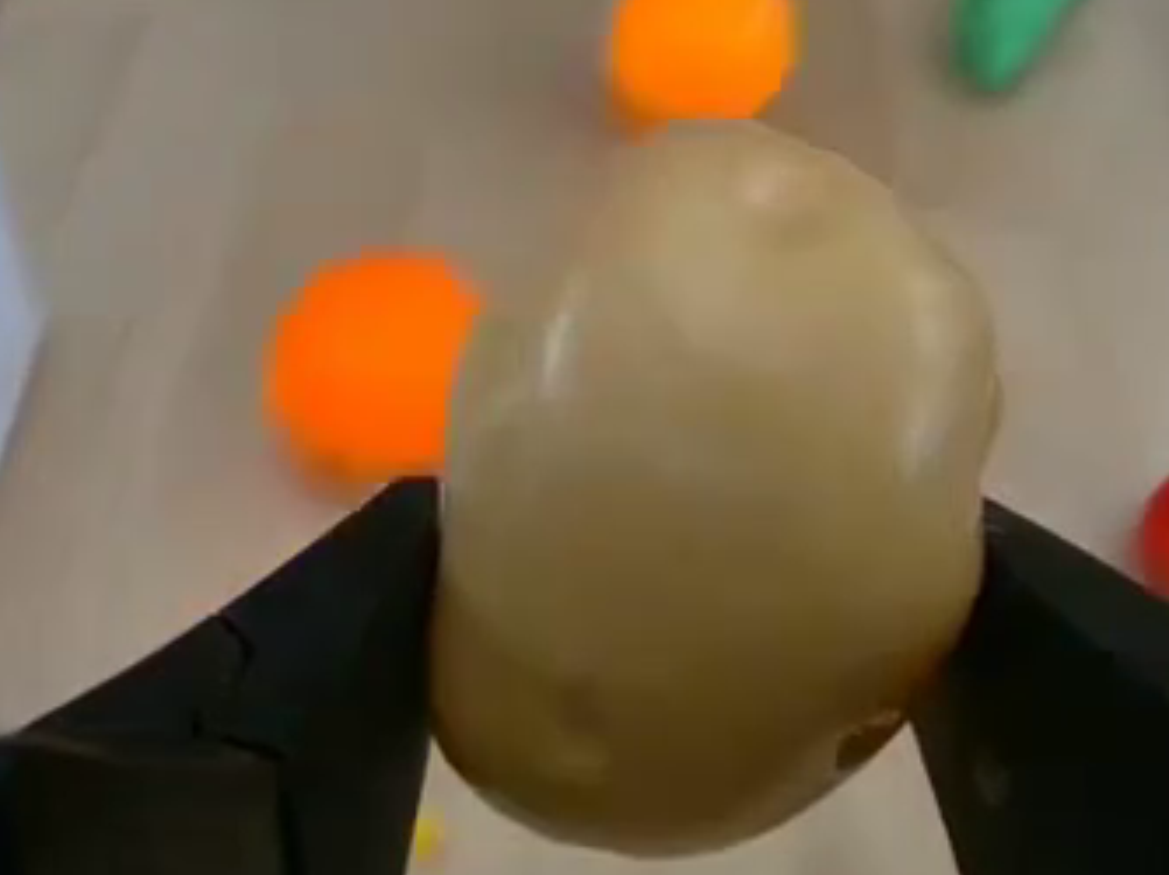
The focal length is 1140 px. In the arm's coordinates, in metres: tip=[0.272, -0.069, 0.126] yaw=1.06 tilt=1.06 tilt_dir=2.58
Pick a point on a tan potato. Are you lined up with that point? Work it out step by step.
Tan potato: at (715, 477)
Going straight down, the gripper lands at: (672, 537)
Gap right in the picture ≈ -0.003 m
Gap up in the picture ≈ -0.017 m, after correcting for the viewing angle (in raw pixels, the point is above the landing spot)
Picture right, in the arm's axes = (cos(yaw), sin(yaw)) = (cos(1.06), sin(1.06)) = (0.489, 0.872)
Picture up, in the arm's axes = (-sin(yaw), cos(yaw)) = (-0.872, 0.489)
Move = gap right * picture right + gap up * picture up = -0.003 * (0.489, 0.872) + (-0.017) * (-0.872, 0.489) = (0.013, -0.011) m
New position = tip + move = (0.272, -0.069) + (0.013, -0.011) = (0.285, -0.080) m
Length of the move = sqrt(0.013^2 + (-0.011)^2) = 0.017 m
Lined up (within 0.02 m)? 0.017 < 0.02, so yes
